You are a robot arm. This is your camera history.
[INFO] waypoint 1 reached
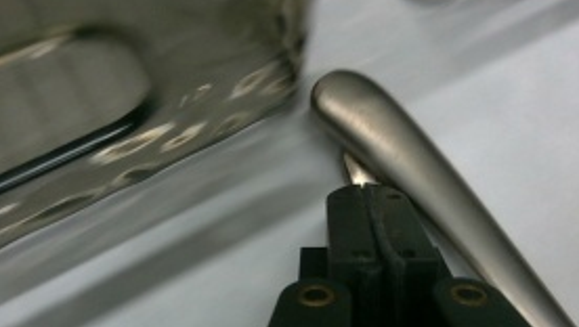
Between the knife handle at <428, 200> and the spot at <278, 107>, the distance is 1.7 inches.
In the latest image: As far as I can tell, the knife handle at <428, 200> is 3.7 inches from the camera.
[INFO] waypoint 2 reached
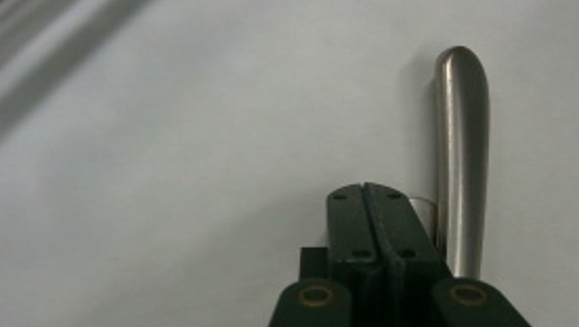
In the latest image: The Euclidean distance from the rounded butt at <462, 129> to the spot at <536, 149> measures 1.5 inches.
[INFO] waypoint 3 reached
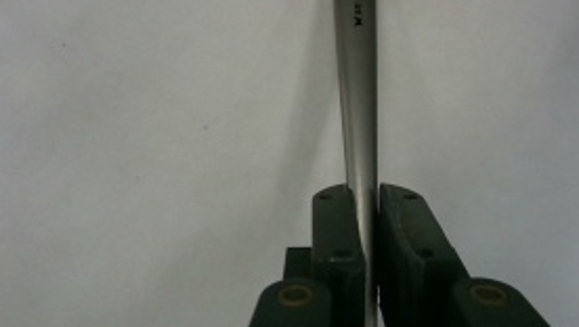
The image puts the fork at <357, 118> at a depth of 4.6 inches.
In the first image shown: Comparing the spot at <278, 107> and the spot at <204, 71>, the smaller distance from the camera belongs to the spot at <204, 71>.
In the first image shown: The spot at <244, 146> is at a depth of 4.5 inches.
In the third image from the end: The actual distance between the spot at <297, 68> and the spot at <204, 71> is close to 1.0 inches.
